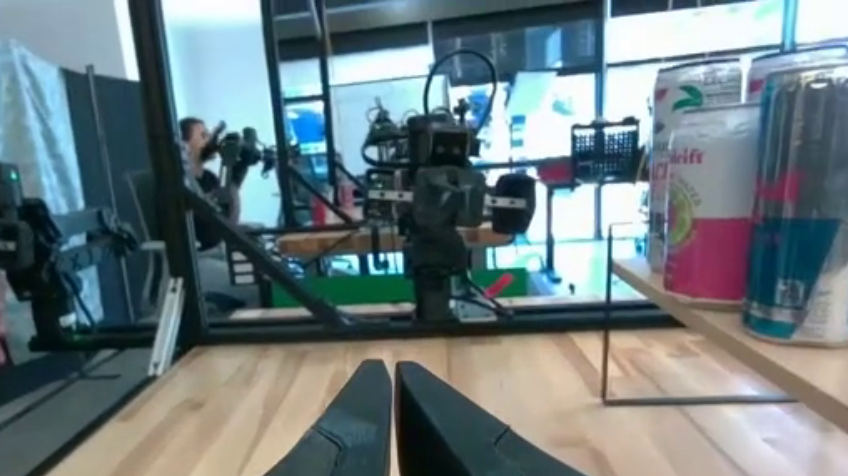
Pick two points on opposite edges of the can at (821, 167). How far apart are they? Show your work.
Real size ≈ 13.0 cm
Endpoints: (806, 342), (830, 66)
Size in the image = √((830 - 806)² + (342 - 66)²) = 277 px
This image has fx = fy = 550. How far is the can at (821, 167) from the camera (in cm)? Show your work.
Depth = focal length · real size / size in the image = 550 · 13.0 / 277 = 25.8 cm
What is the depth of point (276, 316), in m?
0.885
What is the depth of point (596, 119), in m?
3.682
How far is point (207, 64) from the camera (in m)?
3.757
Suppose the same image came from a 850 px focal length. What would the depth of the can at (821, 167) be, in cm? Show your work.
Depth = focal length · real size / size in the image = 850 · 13.0 / 277 = 39.9 cm
